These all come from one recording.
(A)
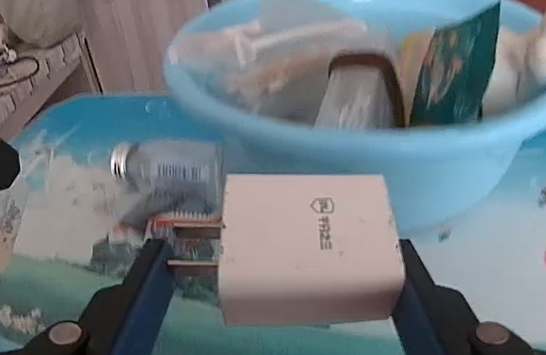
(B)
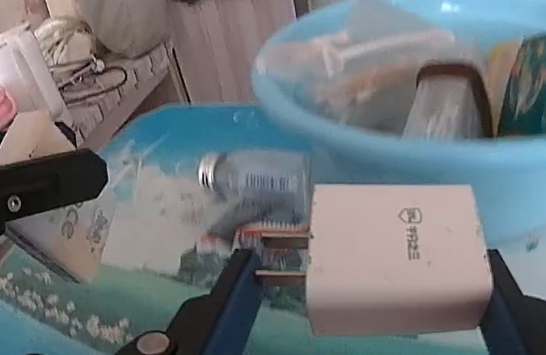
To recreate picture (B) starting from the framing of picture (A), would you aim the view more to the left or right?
left
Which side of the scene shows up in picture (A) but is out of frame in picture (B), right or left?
right
